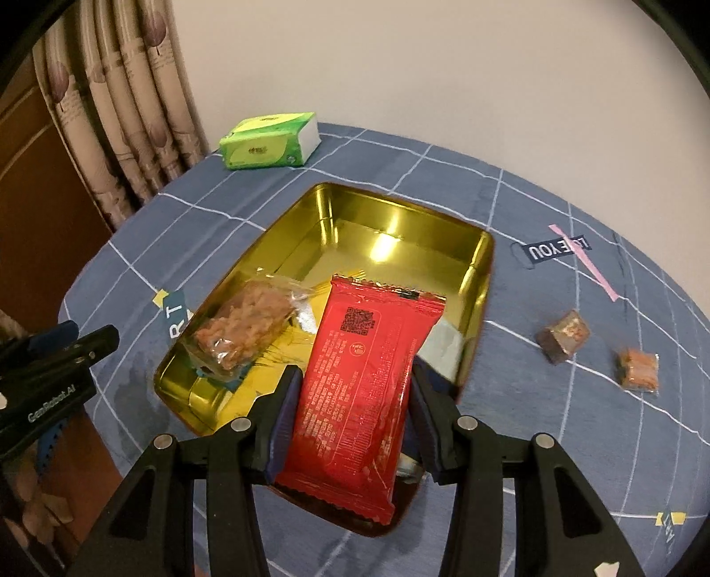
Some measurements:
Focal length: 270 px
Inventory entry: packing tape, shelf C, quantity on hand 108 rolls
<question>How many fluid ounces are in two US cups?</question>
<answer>Two US cups hold 16 fluid ounces.</answer>
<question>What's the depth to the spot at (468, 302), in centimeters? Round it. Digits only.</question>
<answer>23</answer>
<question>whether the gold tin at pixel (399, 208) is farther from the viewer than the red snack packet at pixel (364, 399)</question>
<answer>Yep</answer>
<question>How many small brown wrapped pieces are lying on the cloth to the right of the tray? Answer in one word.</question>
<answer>Two</answer>
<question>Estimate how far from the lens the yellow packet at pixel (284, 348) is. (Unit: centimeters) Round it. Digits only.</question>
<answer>18</answer>
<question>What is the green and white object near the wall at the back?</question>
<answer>It looks like a soft pack of tissues.</answer>
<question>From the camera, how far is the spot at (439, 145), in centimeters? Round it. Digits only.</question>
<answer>39</answer>
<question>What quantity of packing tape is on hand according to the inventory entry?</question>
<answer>The entry lists 108 rolls of packing tape on hand.</answer>
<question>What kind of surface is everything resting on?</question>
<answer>A blue cloth with white lines</answer>
